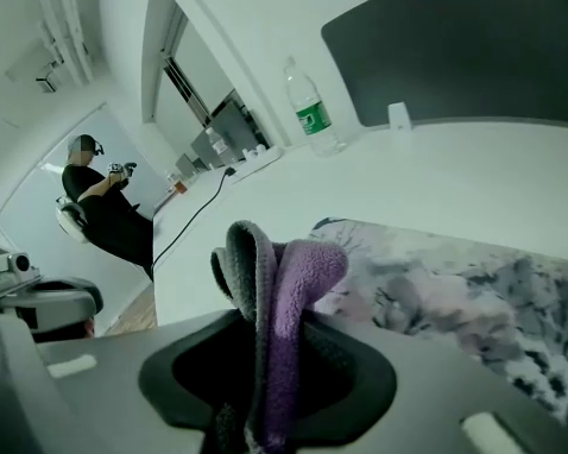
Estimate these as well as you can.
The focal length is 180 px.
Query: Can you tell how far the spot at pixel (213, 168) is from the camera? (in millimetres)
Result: 1199mm
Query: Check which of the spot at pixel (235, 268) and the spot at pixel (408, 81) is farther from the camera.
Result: The spot at pixel (408, 81)
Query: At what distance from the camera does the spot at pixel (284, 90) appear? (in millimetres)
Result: 527mm
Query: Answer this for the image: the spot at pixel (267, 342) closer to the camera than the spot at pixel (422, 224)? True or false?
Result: True
